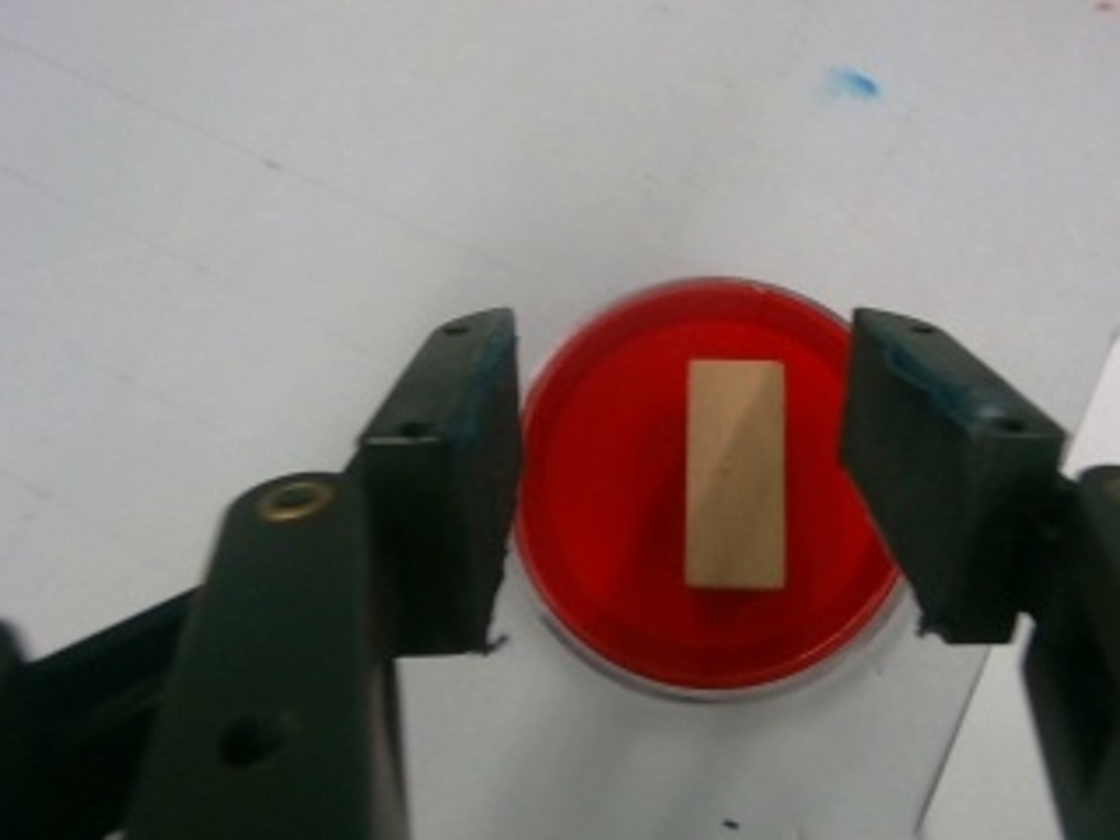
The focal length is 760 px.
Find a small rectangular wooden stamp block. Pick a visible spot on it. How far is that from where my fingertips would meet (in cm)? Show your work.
Where the fingertips would meet: at (678, 387), depth: about 10.8 cm
Small rectangular wooden stamp block: at (736, 474), depth: about 11.6 cm
Forward = object depth - fingertip depth = 11.6 - 10.8 = 0.8 cm
Right of the fingertips: about 0.9 cm
Down from the fingertips: about 1.3 cm
Total distance = sqrt(forward^2 + right^2 + down^2) = sqrt(0.8^2 + 0.9^2 + 1.3^2) = 1.8 cm
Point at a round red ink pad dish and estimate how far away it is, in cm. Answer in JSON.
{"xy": [603, 505], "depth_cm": 14.1}
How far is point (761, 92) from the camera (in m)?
0.17
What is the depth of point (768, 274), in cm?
16.3
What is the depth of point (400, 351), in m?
0.17
